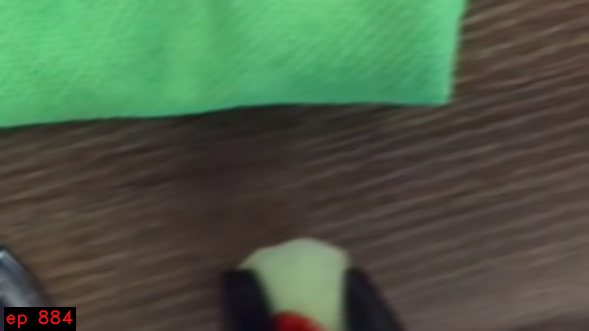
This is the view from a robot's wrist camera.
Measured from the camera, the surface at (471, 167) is 19.7 cm away.
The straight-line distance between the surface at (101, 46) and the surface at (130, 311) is 7.1 cm.
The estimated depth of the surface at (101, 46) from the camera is 15.8 cm.
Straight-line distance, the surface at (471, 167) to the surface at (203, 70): 7.0 cm.
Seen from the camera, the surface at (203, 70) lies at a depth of 16.4 cm.
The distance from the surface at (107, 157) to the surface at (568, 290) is 11.6 cm.
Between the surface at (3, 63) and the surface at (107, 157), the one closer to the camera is the surface at (3, 63).
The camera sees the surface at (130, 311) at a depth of 19.6 cm.
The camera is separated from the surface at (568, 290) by 20.7 cm.
